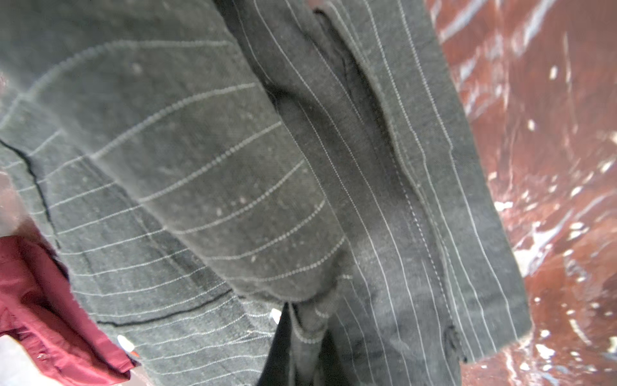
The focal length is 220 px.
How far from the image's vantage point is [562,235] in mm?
101

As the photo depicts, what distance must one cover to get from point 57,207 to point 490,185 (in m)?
0.225

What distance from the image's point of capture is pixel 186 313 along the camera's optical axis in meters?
0.129

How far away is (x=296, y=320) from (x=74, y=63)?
8.4 cm

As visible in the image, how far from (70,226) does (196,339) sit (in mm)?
94

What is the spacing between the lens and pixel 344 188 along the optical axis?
0.348ft

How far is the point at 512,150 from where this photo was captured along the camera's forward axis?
0.097 metres

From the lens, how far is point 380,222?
0.110 metres

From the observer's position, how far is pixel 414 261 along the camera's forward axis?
113 mm

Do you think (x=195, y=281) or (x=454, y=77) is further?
(x=195, y=281)

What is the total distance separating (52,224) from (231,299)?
0.363 ft

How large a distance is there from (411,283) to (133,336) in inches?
6.95

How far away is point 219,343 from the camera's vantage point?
137mm

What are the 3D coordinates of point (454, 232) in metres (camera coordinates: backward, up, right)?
(-0.104, -0.018, 0.071)

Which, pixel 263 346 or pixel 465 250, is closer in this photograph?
pixel 465 250

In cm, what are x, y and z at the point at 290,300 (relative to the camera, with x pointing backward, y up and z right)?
(-6.8, -3.2, -0.5)

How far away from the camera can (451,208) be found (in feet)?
0.333

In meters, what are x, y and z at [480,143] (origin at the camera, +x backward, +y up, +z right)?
(-0.100, 0.021, 0.080)

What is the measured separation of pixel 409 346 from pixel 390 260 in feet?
0.177

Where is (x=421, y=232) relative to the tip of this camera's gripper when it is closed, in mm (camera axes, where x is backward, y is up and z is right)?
(-15, 32, 58)

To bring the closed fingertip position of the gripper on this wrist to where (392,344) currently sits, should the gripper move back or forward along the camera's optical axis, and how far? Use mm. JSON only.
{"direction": "forward", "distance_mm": 36}

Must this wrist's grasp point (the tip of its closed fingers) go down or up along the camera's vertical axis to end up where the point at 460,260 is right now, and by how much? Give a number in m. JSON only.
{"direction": "up", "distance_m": 0.020}

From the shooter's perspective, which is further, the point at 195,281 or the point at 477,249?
the point at 195,281

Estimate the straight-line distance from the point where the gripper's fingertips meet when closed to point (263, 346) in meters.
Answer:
0.059

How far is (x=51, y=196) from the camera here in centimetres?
11.6
